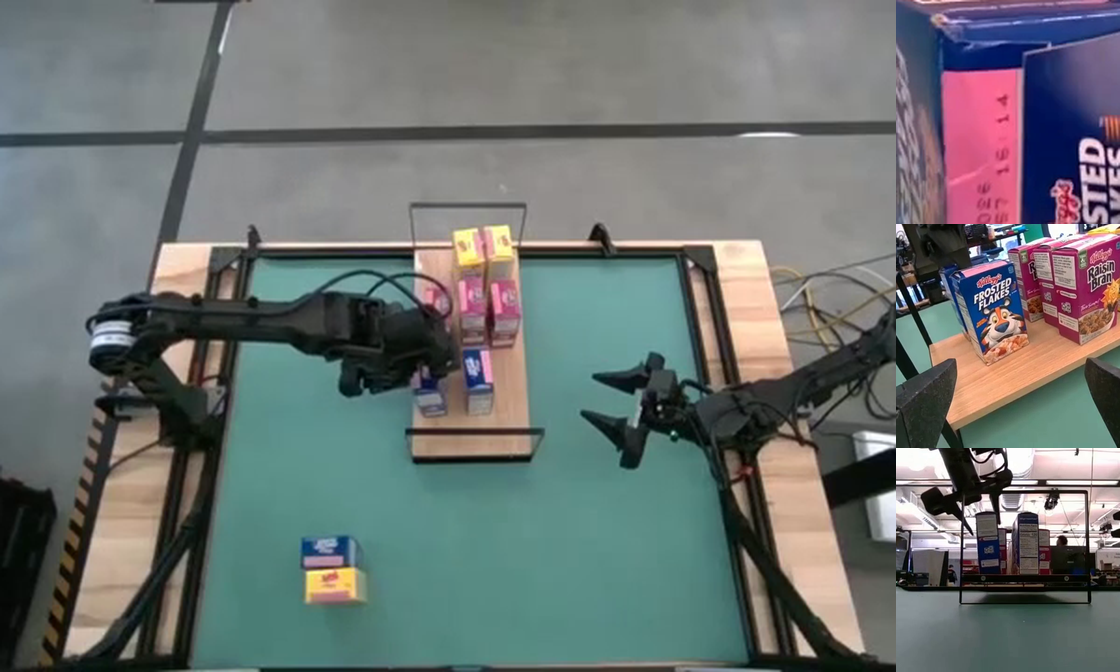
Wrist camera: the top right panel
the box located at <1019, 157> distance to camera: 3.2 inches
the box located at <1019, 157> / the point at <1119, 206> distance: 0.9 inches
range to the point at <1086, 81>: 3.2 inches
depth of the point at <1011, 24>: 3.0 inches
